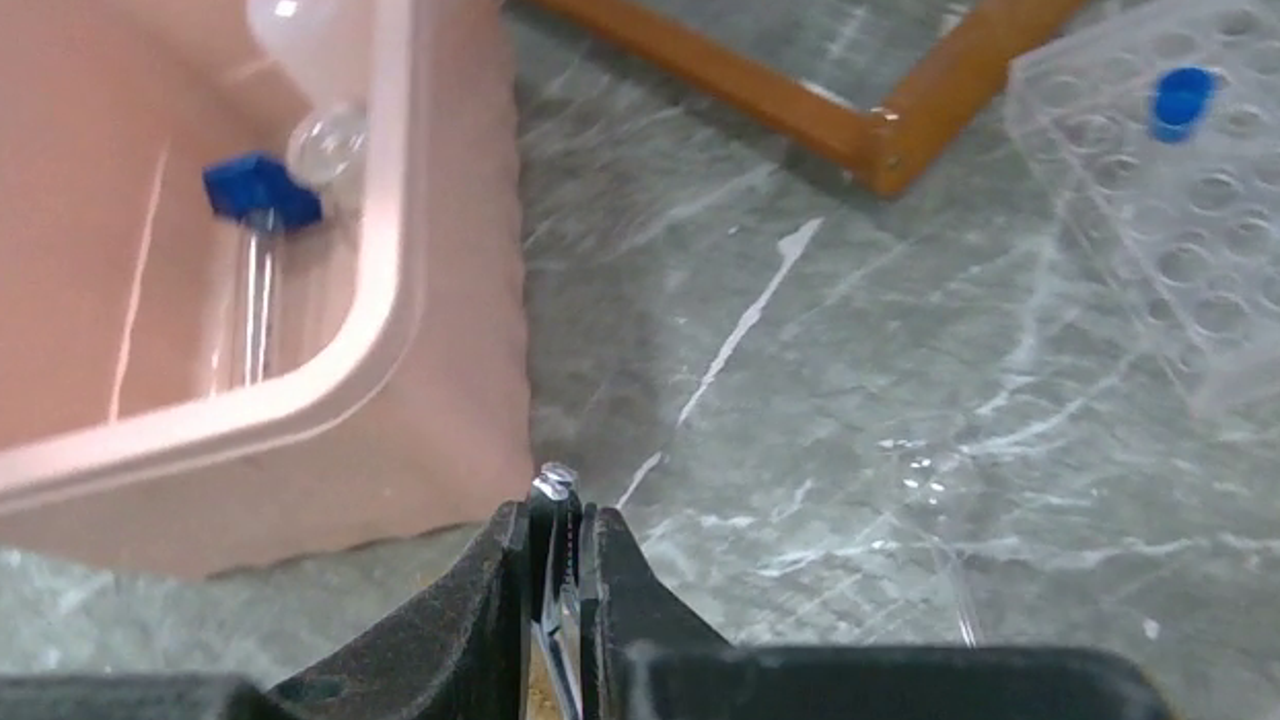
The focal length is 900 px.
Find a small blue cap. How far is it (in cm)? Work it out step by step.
Pixel: (256, 194)
Endpoints: (258, 224), (269, 158)
Size in the image = √((269 − 258)² + (224 − 158)²) = 67 px
Physical size ≈ 3.2 cm
Distance from the camera = focal length × physical size / size in the image = 900 × 3.2 / 67 = 43.0 cm
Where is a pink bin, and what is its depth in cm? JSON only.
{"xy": [13, 416], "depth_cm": 32.7}
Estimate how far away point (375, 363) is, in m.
0.202
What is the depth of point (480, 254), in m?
0.306
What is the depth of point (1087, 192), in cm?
31.4
